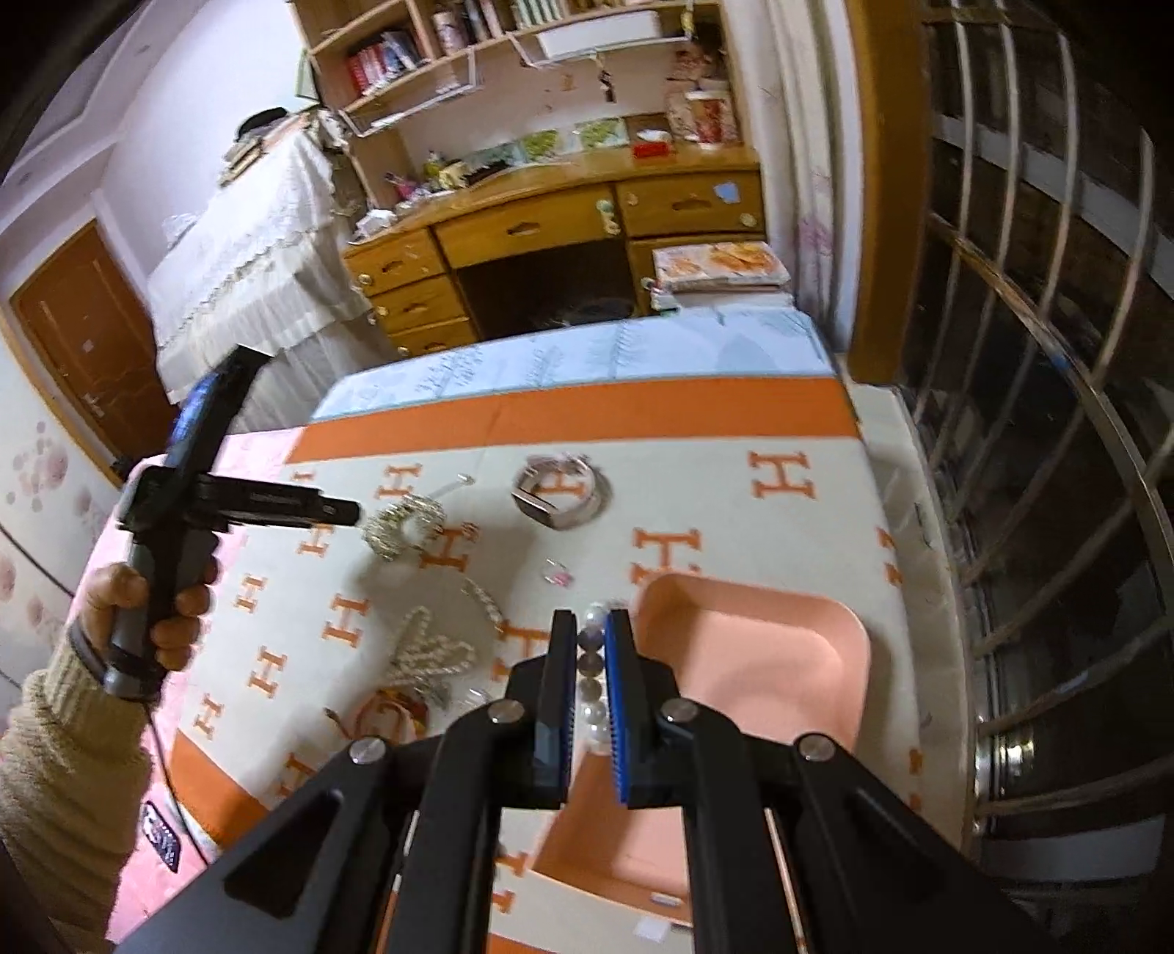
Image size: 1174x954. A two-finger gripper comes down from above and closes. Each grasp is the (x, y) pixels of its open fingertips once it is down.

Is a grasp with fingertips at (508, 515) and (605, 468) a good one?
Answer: Yes

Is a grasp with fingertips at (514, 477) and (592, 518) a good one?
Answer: Yes

